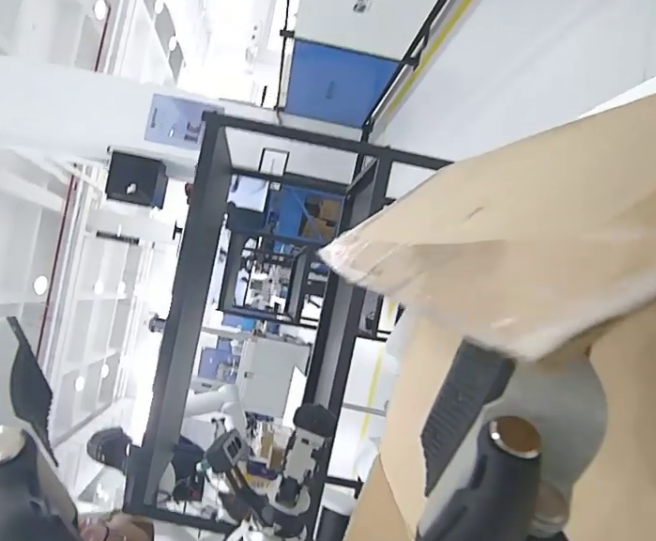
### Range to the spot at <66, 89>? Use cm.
369.0 centimetres

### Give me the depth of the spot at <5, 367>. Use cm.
8.6 centimetres

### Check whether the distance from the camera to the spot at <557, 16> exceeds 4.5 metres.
no

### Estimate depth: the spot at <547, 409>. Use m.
0.081 metres

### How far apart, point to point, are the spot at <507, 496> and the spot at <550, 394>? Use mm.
20 millimetres

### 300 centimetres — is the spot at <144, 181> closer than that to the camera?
no

